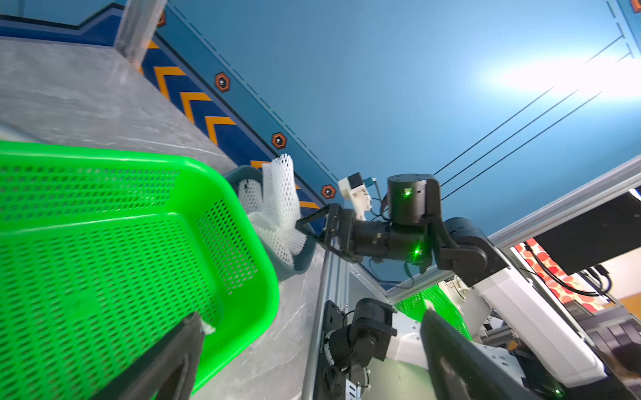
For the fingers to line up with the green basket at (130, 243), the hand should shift 25.6 centimeters left.
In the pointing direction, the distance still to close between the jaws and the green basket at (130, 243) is 19.0 centimeters.
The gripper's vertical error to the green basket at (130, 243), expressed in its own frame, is 10.9 centimeters down.
